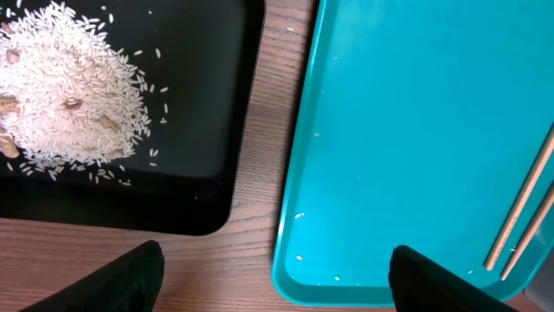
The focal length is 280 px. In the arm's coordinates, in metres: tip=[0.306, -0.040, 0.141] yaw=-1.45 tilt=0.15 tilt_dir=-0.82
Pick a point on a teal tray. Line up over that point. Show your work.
Teal tray: at (426, 115)
Going straight down, the gripper lands at: (255, 133)
Error right in the picture ≈ 0.147 m
Error up in the picture ≈ 0.013 m
Picture right, in the arm's axes = (cos(yaw), sin(yaw)) = (cos(-1.45), sin(-1.45)) = (0.121, -0.993)
Picture up, in the arm's axes = (-sin(yaw), cos(yaw)) = (0.993, 0.121)
Move = error right × picture right + error up × picture up = 0.147 × (0.121, -0.993) + 0.013 × (0.993, 0.121) = (0.031, -0.144) m
Goal = tip + move = (0.306, -0.040) + (0.031, -0.144) = (0.337, -0.184) m
Distance to move = √(0.031² + (-0.144)²) = 0.147 m
Lined up already (within 0.02 m)? 0.147 ≥ 0.02, so no
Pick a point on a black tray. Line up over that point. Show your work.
Black tray: at (204, 31)
Going straight down, the gripper lands at: (255, 133)
Error right in the picture ≈ -0.034 m
Error up in the picture ≈ 0.077 m
Picture right, in the arm's axes = (cos(yaw), sin(yaw)) = (cos(-1.45), sin(-1.45)) = (0.121, -0.993)
Picture up, in the arm's axes = (-sin(yaw), cos(yaw)) = (0.993, 0.121)
Move = error right × picture right + error up × picture up = -0.034 × (0.121, -0.993) + 0.077 × (0.993, 0.121) = (0.072, 0.043) m
Goal = tip + move = (0.306, -0.040) + (0.072, 0.043) = (0.378, 0.003) m
Distance to move = √(0.072² + 0.043²) = 0.084 m
Lined up already (within 0.02 m)? 0.084 ≥ 0.02, so no
